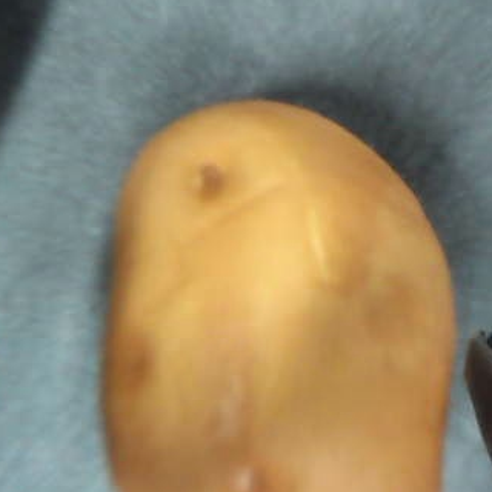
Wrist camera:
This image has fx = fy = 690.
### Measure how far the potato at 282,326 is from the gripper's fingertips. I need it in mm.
It's 34 mm.

